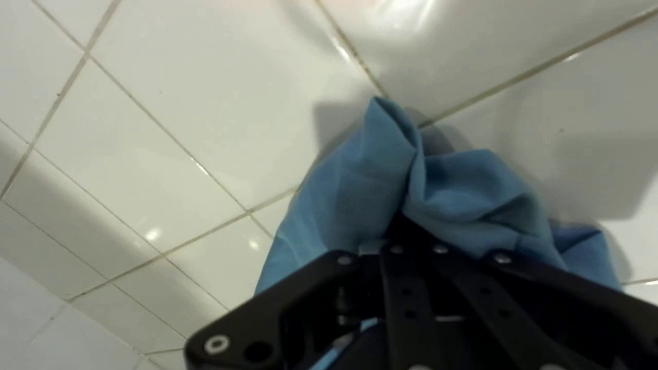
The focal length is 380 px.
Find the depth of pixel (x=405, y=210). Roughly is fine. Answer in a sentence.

The depth is 135 mm.

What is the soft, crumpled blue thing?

It is a piece of blue cloth.

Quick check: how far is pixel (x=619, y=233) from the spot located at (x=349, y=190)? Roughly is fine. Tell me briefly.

Straight line: 111 mm.

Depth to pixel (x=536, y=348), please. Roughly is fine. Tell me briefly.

Maybe 75 mm.

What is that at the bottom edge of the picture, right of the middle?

It is a black robotic gripper with screws in it.

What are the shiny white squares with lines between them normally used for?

Covering walls or floors

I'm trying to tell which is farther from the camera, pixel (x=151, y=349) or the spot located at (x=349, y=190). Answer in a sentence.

The more distant is pixel (x=151, y=349).

